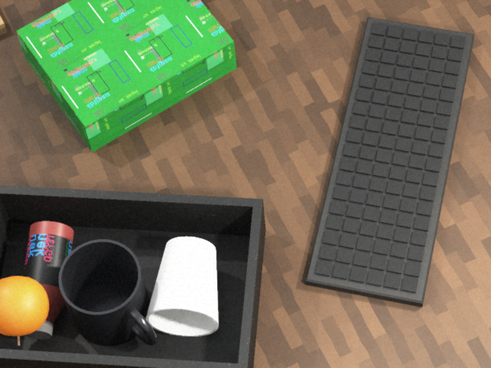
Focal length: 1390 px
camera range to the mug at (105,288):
1.5 m
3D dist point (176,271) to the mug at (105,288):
0.1 m
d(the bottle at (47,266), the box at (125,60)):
0.3 m
